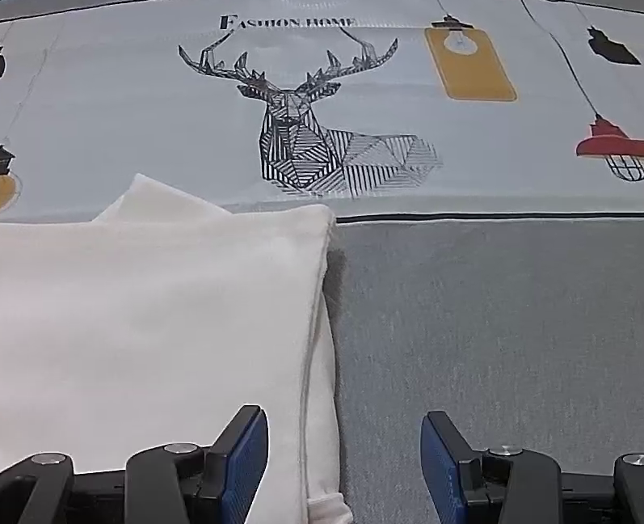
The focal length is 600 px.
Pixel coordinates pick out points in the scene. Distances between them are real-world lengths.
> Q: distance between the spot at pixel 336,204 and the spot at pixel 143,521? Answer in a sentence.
The straight-line distance between the spot at pixel 336,204 and the spot at pixel 143,521 is 0.316m.
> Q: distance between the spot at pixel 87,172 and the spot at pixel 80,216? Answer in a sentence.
The straight-line distance between the spot at pixel 87,172 and the spot at pixel 80,216 is 0.042m.
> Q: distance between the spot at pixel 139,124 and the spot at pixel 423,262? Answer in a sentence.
The straight-line distance between the spot at pixel 139,124 and the spot at pixel 423,262 is 0.235m.
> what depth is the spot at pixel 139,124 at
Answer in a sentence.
The spot at pixel 139,124 sits 0.430m from the camera.
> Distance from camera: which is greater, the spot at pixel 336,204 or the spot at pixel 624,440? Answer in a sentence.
In terms of distance to the camera, between the spot at pixel 336,204 and the spot at pixel 624,440 the larger belongs to the spot at pixel 336,204.
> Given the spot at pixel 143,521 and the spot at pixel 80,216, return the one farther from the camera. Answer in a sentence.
Between the spot at pixel 143,521 and the spot at pixel 80,216, the more distant from the lens is the spot at pixel 80,216.
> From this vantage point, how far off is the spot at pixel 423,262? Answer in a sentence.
Measured from the camera, the spot at pixel 423,262 is 0.350m away.
